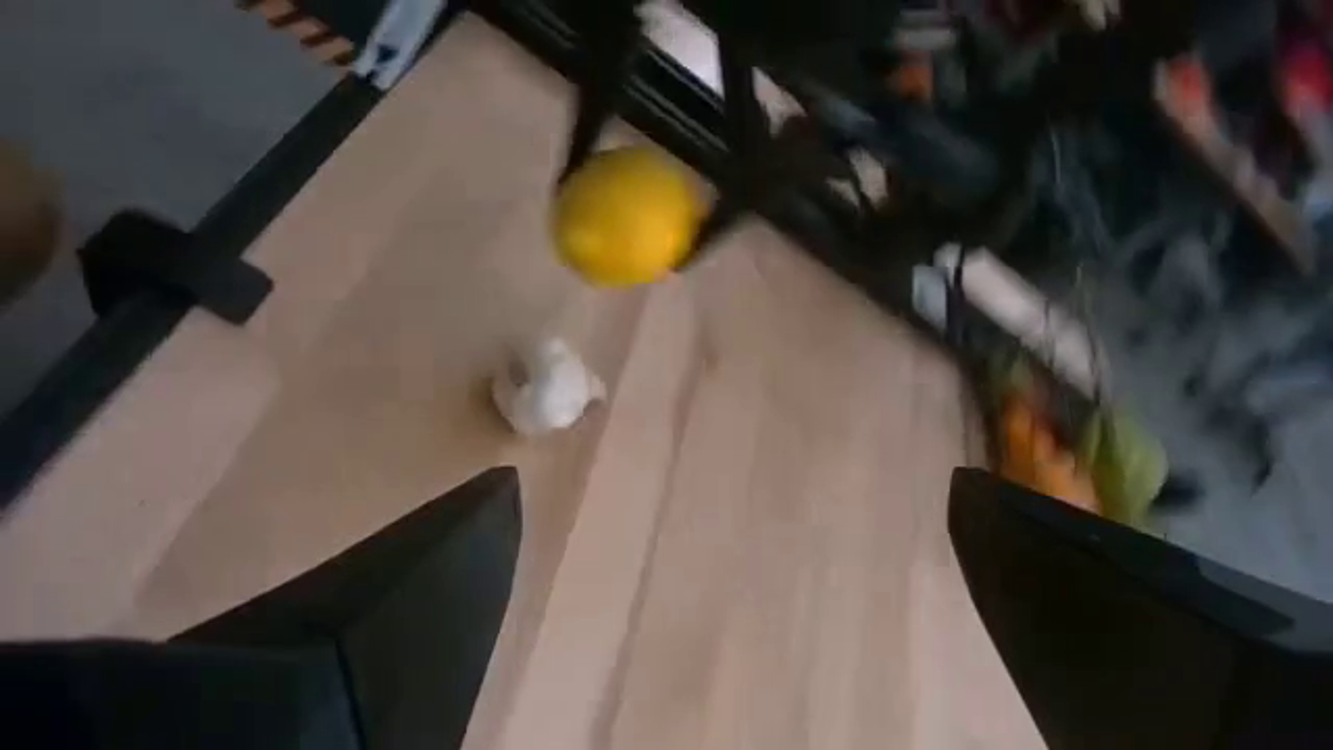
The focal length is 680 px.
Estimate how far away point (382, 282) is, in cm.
31.7
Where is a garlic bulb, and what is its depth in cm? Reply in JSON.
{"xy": [546, 390], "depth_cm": 30.0}
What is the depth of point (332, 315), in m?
0.297
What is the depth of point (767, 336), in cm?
46.6
